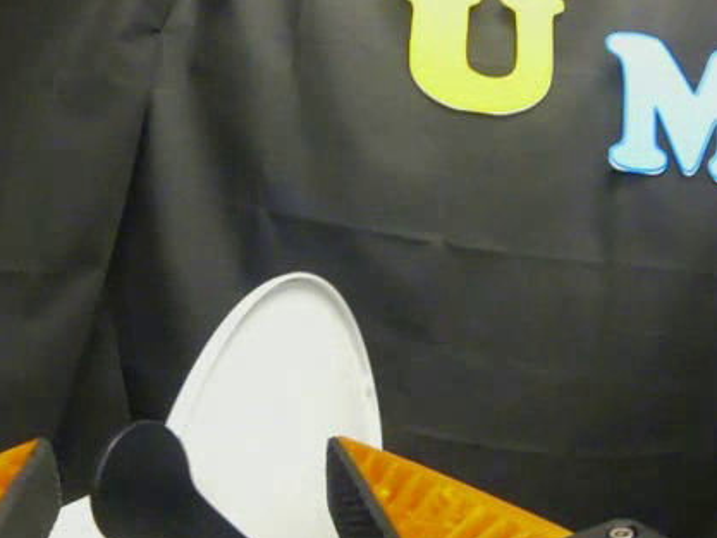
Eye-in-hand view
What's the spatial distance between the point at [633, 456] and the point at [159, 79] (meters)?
1.234 m
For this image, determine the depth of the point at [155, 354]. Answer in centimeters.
96.8 cm
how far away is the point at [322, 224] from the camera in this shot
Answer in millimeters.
988 mm
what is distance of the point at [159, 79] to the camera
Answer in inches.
38.9 in
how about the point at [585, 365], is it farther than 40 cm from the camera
yes
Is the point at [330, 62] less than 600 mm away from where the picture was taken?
no
